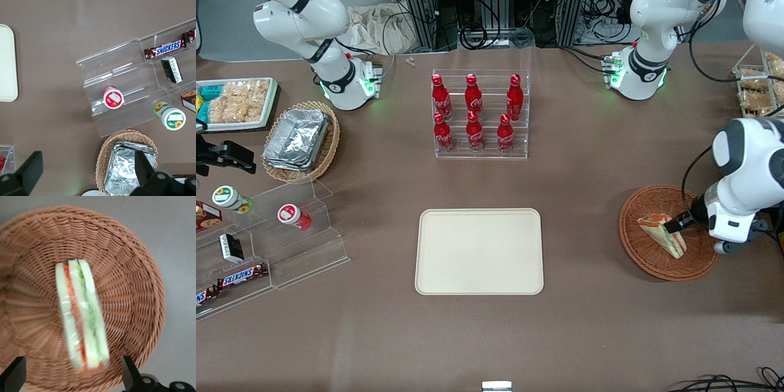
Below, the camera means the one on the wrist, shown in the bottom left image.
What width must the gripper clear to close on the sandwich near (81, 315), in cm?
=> 5.0 cm
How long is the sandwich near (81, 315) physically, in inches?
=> 5.7 in
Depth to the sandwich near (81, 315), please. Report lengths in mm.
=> 211 mm
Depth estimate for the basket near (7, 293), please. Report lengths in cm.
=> 28.3 cm
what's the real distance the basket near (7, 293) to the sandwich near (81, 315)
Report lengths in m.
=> 0.149 m
